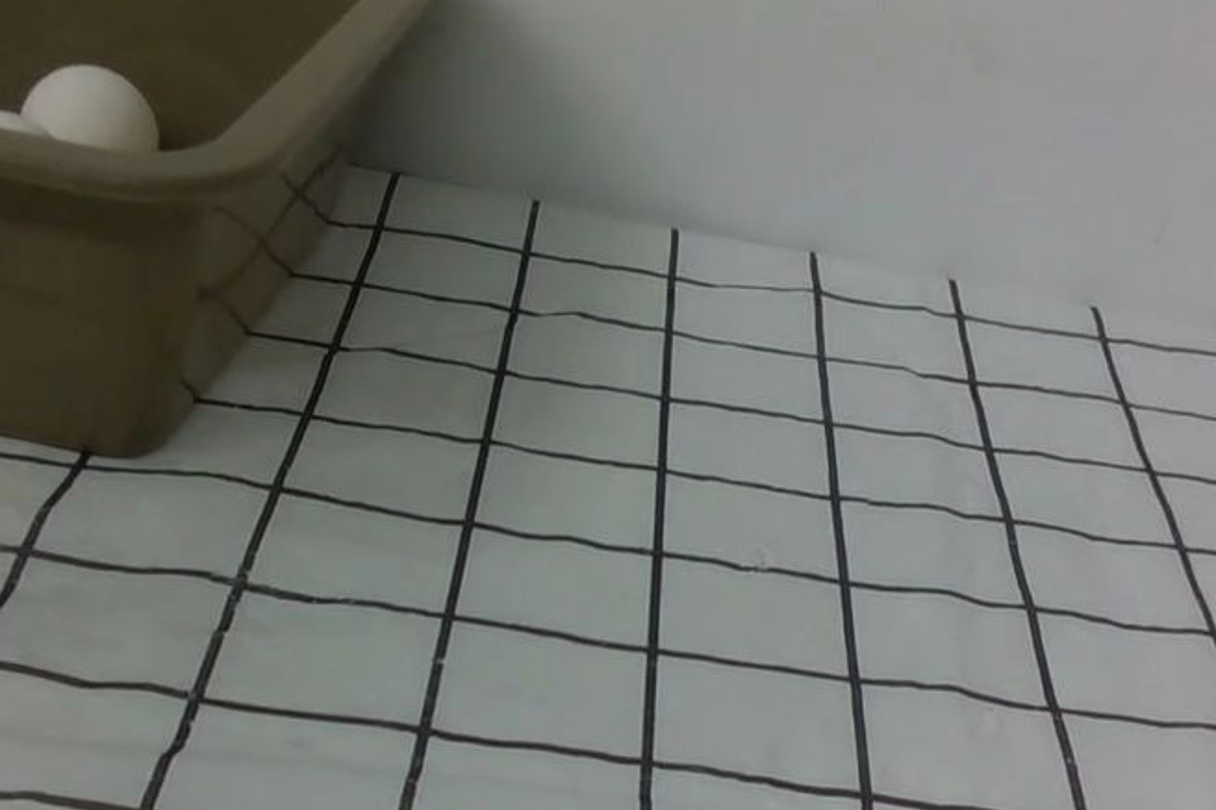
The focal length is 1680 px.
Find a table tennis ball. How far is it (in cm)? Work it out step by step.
Position in the image: (88, 106)
Edges: (29, 94), (154, 116)
Span in the image = sqrt((154 - 29)**2 + (116 - 94)**2) = 127 px
True span ~ 3.6 cm
Distance = focal length * true span / span in the image = 1680 * 3.6 / 127 = 47.6 cm
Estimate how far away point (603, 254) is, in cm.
55.6
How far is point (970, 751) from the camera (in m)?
0.380
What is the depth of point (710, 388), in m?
0.495
